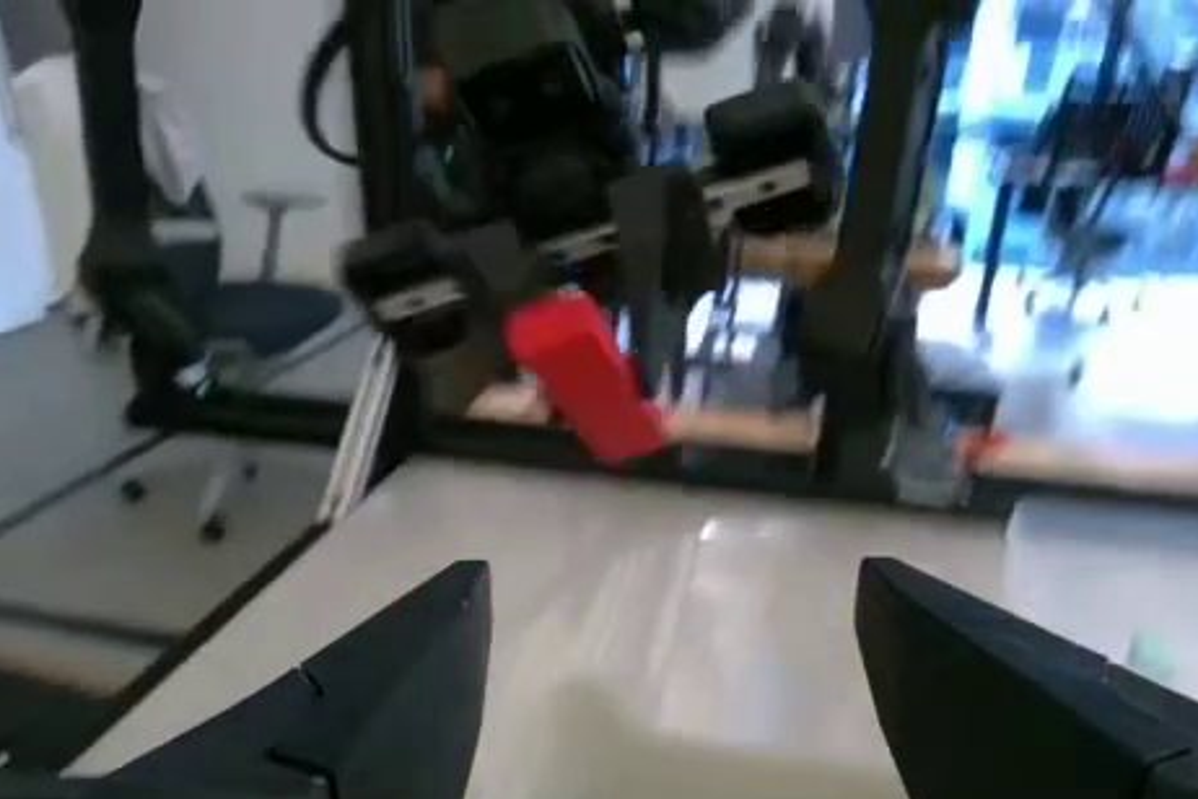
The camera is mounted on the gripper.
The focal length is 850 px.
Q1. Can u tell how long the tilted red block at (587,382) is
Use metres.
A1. It measures roughly 0.059 m.

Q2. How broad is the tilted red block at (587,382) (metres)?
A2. 0.028 m, roughly.

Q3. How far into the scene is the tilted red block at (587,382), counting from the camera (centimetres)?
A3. Approximately 24.9 cm.

